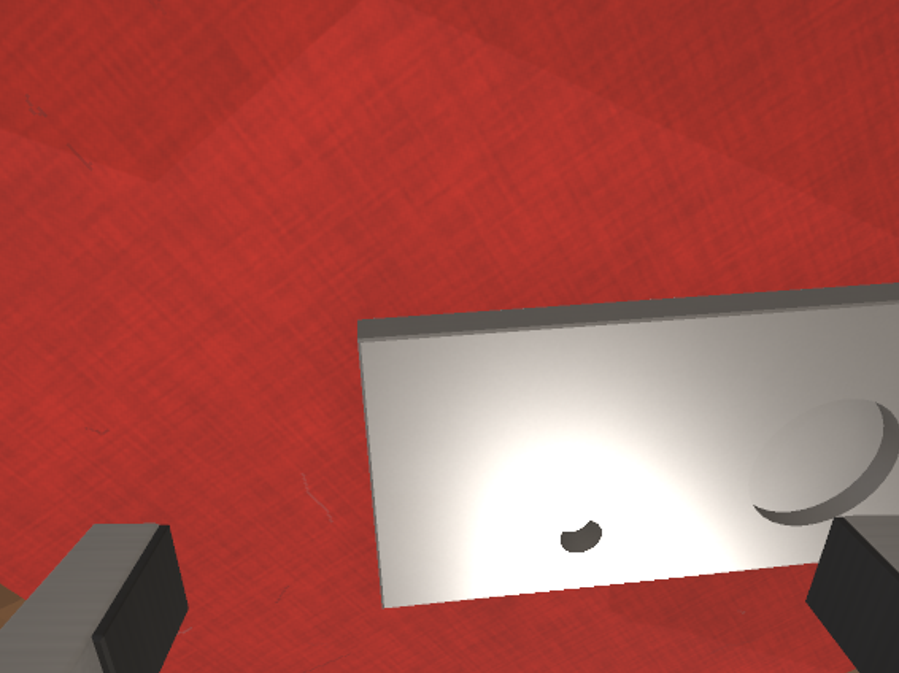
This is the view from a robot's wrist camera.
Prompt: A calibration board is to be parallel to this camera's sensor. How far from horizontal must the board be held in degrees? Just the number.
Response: 25

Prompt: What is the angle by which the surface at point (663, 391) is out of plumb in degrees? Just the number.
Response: 90

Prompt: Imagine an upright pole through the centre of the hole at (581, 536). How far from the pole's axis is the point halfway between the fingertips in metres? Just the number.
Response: 0.035

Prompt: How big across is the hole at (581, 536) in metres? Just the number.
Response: 0.009

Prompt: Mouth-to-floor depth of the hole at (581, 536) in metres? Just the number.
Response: 0.006

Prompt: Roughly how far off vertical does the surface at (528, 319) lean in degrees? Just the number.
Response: 1

